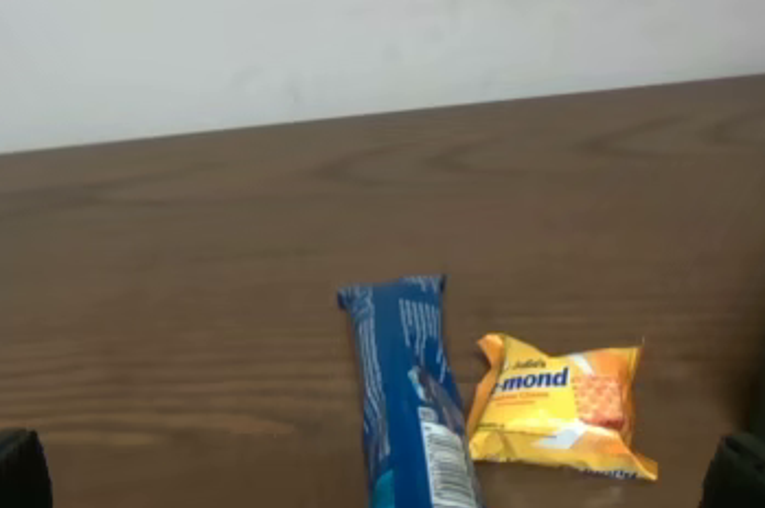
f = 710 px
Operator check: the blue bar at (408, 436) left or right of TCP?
Right.
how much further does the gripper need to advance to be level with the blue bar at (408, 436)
Approx. 0.127 meters.
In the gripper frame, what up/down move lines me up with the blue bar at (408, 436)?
0.113 meters down.
